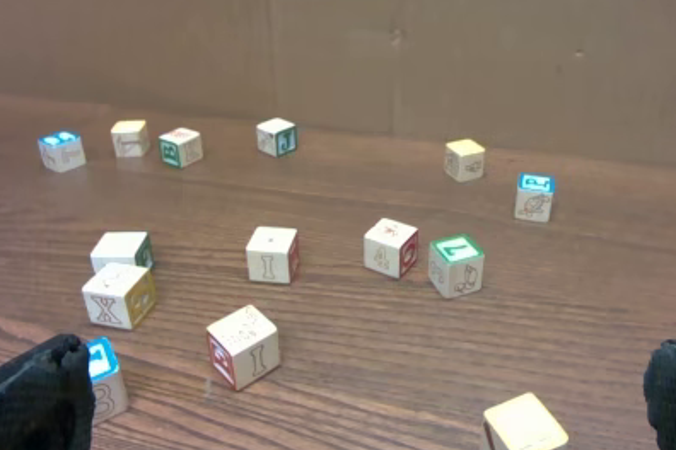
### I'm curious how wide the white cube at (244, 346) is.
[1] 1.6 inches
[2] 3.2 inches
1

